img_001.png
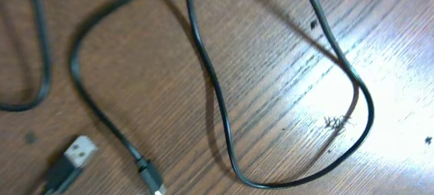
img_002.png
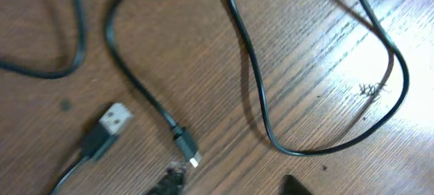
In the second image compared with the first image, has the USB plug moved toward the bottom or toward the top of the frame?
toward the top
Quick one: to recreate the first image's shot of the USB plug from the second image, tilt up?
yes
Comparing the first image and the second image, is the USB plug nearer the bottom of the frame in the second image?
no
